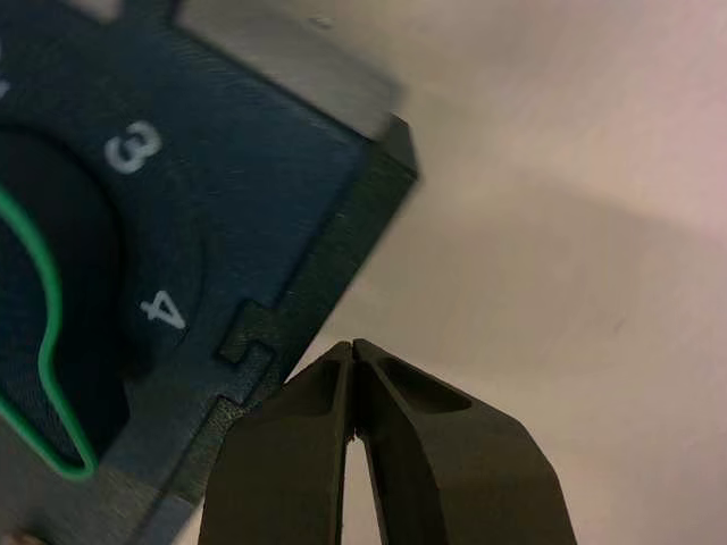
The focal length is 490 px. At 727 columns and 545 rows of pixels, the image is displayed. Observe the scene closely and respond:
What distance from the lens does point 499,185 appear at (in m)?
0.17

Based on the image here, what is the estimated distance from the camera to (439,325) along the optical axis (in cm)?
19.0

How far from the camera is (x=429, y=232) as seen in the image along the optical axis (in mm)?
176

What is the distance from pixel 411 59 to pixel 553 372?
5.07 inches

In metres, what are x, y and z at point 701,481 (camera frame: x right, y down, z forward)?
(0.138, 0.086, 0.208)

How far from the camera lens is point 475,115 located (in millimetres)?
162

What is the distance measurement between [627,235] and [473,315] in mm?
59

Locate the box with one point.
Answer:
(219,204)

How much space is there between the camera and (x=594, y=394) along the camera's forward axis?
197 mm

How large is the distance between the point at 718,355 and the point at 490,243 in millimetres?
95

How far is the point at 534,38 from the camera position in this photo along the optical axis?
6.03 inches

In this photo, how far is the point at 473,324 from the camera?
18.9cm

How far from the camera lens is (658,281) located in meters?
0.18

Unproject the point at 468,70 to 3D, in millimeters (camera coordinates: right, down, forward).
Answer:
(33, -64, 157)

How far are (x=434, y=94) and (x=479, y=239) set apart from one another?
5.2 cm
